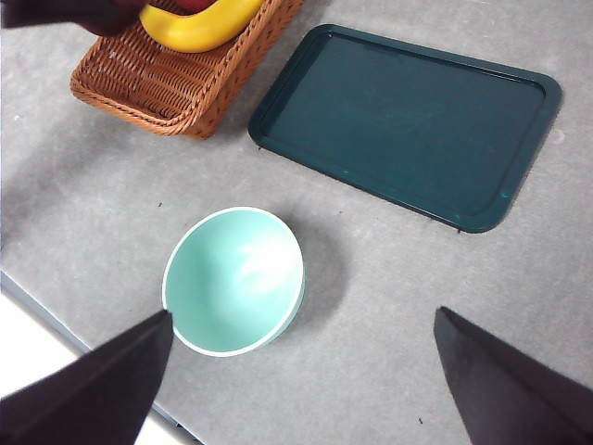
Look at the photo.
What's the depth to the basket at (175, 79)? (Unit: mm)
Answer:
Approximately 503 mm.
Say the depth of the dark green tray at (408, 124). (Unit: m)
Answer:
About 0.397 m from the camera.
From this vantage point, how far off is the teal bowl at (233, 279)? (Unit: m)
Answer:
0.390 m.
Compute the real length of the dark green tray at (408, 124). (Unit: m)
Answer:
Best guess, 0.272 m.
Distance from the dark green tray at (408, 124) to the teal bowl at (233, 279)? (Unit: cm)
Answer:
roughly 22.1 cm
